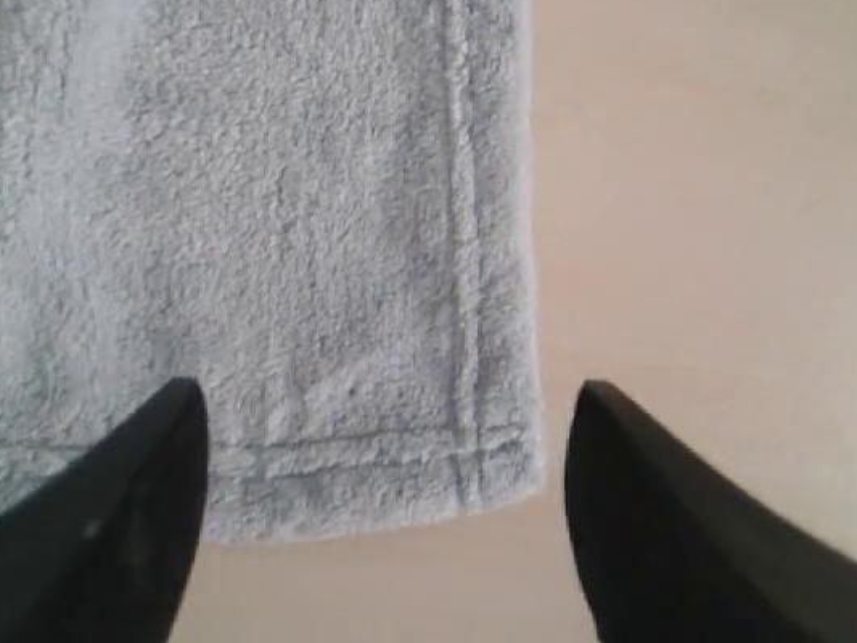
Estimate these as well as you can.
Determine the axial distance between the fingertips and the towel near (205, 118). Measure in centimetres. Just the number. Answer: 8.3
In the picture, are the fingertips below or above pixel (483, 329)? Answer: below
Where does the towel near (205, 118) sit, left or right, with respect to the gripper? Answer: left
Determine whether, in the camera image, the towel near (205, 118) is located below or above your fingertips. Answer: above
